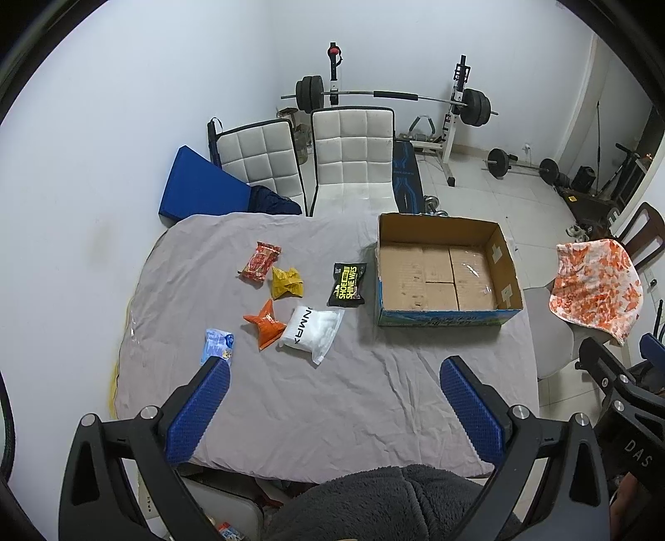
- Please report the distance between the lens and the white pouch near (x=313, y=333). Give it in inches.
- 20.9 in, roughly.
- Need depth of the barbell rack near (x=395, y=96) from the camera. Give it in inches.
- Looks like 58.7 in.
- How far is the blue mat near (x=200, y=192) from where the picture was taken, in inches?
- Approximately 34.3 in.
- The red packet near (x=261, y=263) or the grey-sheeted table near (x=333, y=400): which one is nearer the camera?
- Looks like the grey-sheeted table.
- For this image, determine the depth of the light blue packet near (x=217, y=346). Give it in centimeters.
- It's roughly 54.1 cm from the lens.
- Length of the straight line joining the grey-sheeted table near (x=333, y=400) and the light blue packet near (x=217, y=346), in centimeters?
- 29.1 cm
